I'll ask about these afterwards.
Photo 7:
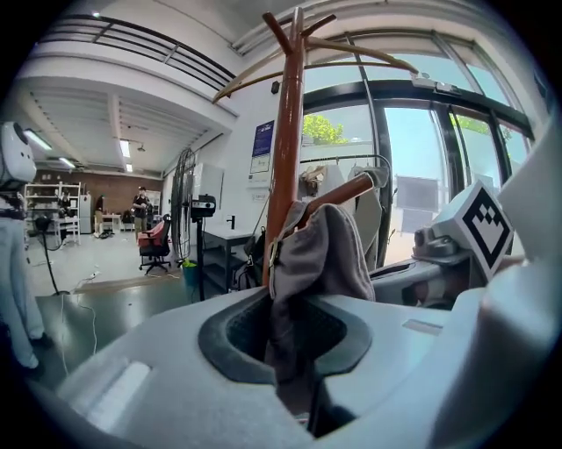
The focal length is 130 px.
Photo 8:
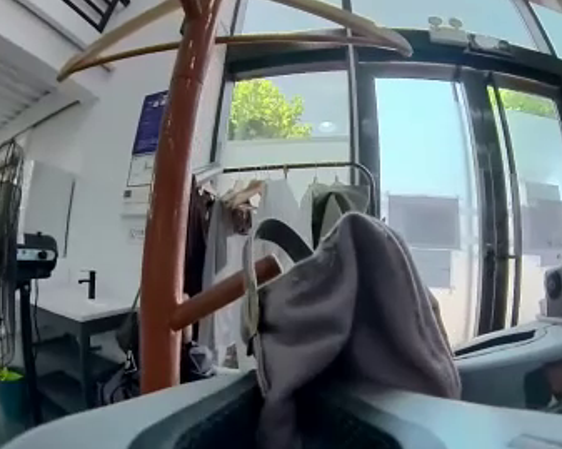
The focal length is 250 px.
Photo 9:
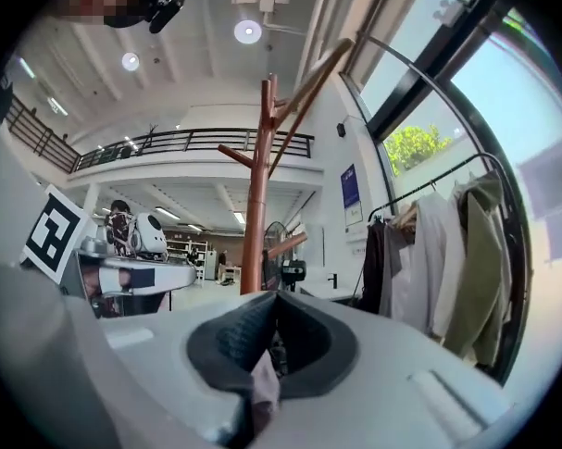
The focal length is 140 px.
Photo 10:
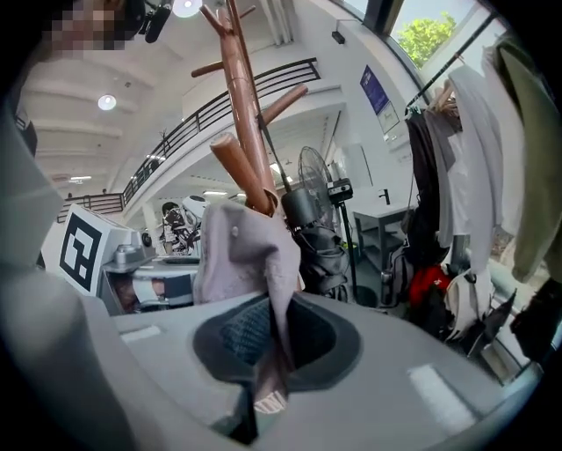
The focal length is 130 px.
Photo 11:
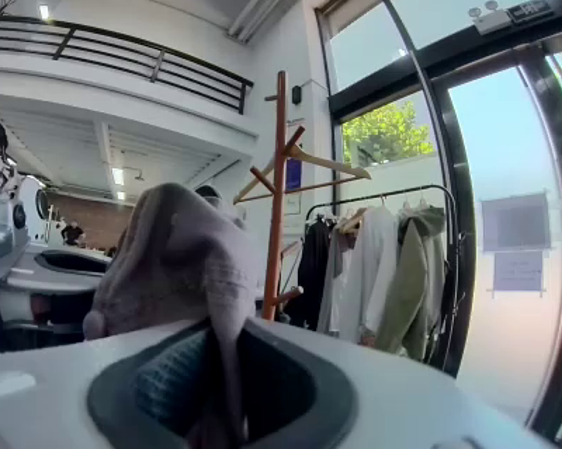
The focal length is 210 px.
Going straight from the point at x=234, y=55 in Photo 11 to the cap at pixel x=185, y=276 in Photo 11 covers 3.70m.
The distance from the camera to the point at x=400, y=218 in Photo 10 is 0.91m.
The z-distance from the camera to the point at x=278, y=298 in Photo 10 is 0.08m.
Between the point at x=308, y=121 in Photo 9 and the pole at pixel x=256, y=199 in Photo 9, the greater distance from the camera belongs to the point at x=308, y=121 in Photo 9.
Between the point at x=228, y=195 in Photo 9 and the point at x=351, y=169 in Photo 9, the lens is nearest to the point at x=351, y=169 in Photo 9.
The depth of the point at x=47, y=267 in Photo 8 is 0.65m.
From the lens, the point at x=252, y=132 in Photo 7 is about 1.48m away.
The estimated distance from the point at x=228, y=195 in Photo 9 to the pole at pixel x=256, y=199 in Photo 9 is 3.03m.
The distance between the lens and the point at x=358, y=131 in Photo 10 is 1.39m.
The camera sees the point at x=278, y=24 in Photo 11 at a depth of 2.34m.
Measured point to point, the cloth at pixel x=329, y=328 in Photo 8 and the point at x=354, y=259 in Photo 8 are 0.03m apart.
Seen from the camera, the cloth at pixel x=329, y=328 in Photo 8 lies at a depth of 0.09m.
